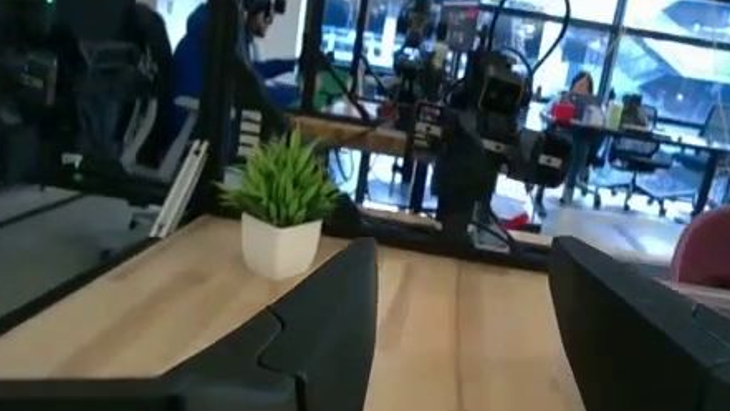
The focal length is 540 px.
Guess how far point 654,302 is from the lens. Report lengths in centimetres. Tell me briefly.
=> 7.2cm from the camera.
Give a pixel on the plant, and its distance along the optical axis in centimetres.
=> 282,203, 60.0cm
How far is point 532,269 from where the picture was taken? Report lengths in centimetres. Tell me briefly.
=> Around 75.3cm.
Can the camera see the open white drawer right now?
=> nope
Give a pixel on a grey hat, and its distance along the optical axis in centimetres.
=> I'd need a view that shows the grey hat, and this one doesn't.
